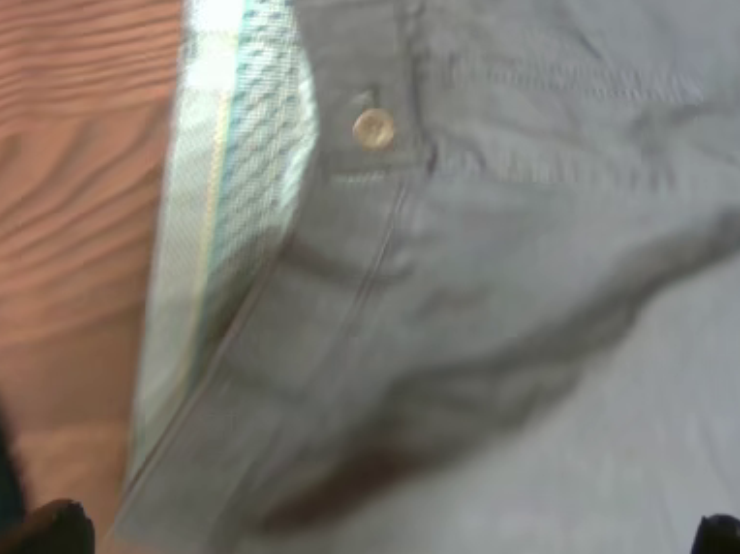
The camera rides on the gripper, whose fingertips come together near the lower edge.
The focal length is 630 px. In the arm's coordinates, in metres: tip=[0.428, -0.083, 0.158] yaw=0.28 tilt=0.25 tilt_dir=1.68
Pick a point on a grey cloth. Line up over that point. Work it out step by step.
Grey cloth: pixel (628, 312)
Spot straight below the gripper: (376, 309)
Offset right in the picture: about 0.108 m
Offset up in the picture: about -0.001 m
Picture right, in the arm's axes = (cos(yaw), sin(yaw)) = (cos(0.28), sin(0.28)) = (0.961, 0.276)
Picture up, in the arm's axes = (-sin(yaw), cos(yaw)) = (-0.276, 0.961)
Move = offset right * picture right + offset up * picture up = 0.108 * (0.961, 0.276) + (-0.001) * (-0.276, 0.961) = (0.104, 0.029) m
Goal = tip + move = (0.428, -0.083) + (0.104, 0.029) = (0.532, -0.054) m
Distance to move = sqrt(0.104^2 + 0.029^2) = 0.108 m
Lined up already (within 0.02 m)? 0.108 >= 0.02, so no
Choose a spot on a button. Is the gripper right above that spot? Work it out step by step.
Button: pixel (374, 126)
Spot straight below the gripper: (376, 309)
Offset right in the picture: about -0.002 m
Offset up in the picture: about 0.074 m
Picture right, in the arm's axes = (cos(yaw), sin(yaw)) = (cos(0.28), sin(0.28)) = (0.961, 0.276)
Picture up, in the arm's axes = (-sin(yaw), cos(yaw)) = (-0.276, 0.961)
Move = offset right * picture right + offset up * picture up = -0.002 * (0.961, 0.276) + 0.074 * (-0.276, 0.961) = (-0.022, 0.071) m
Goal = tip + move = (0.428, -0.083) + (-0.022, 0.071) = (0.406, -0.012) m
Distance to move = sqrt((-0.022)^2 + 0.071^2) = 0.074 m
Lined up (within 0.02 m)? 0.074 >= 0.02, so no
